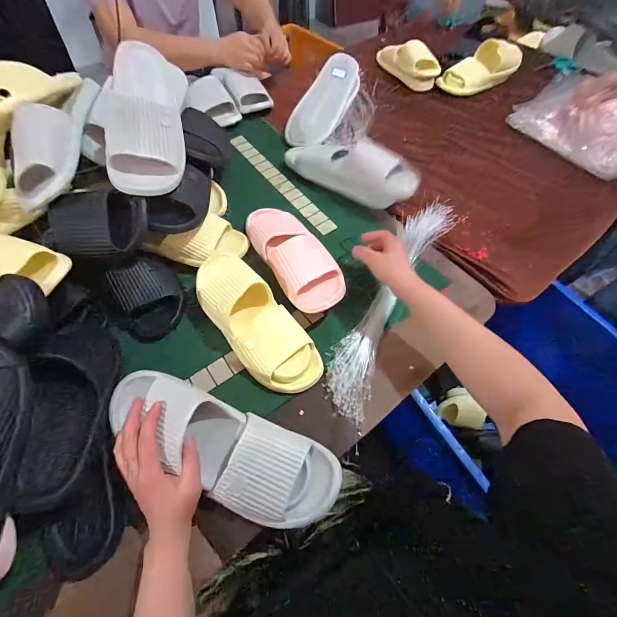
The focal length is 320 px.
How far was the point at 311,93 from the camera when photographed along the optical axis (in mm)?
810

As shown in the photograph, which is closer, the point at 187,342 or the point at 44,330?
the point at 44,330

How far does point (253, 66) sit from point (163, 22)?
1.208 feet

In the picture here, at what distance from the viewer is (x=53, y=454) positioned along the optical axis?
15.41 inches

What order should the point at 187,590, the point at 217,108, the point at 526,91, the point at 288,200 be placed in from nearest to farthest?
1. the point at 187,590
2. the point at 288,200
3. the point at 217,108
4. the point at 526,91

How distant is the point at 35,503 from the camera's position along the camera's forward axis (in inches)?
14.76

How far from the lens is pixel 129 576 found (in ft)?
1.325

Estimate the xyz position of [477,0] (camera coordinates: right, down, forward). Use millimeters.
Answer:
(742, -1350, 1397)

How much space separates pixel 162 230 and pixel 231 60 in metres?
0.634

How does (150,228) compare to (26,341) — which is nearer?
(26,341)

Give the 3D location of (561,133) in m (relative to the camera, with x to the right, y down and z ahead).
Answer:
(0.665, -0.459, 0.835)

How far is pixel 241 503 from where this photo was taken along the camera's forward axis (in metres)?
0.388

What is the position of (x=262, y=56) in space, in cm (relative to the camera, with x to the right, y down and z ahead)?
(-12.4, -68.1, 86.2)

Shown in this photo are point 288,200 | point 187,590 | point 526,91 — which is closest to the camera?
point 187,590

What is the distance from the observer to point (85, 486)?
0.410 meters

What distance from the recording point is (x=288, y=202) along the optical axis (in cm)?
70.0

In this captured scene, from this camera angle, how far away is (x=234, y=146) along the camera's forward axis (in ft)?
2.593

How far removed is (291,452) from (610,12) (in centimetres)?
186.2

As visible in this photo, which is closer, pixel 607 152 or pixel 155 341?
pixel 155 341

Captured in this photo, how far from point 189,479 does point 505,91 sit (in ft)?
4.008

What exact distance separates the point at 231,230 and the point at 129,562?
1.738 ft

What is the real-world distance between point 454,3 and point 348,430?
146.5cm

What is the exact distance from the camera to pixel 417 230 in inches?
25.09
